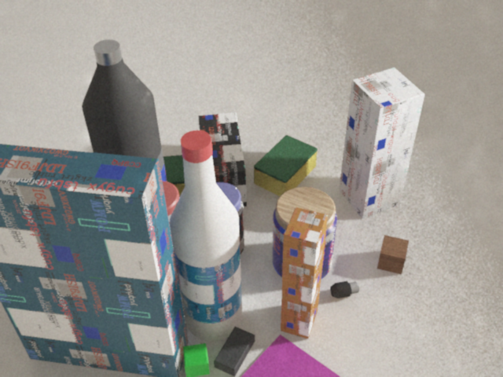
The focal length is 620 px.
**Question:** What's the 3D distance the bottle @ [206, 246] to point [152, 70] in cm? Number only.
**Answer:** 65.7

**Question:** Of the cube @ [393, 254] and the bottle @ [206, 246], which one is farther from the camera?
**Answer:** cube

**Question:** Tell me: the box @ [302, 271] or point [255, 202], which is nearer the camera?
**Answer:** box @ [302, 271]

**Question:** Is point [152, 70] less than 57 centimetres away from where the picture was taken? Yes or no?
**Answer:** no

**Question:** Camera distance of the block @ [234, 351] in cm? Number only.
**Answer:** 75.1

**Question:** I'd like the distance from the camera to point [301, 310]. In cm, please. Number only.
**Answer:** 74.3

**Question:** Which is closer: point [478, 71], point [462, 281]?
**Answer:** point [462, 281]

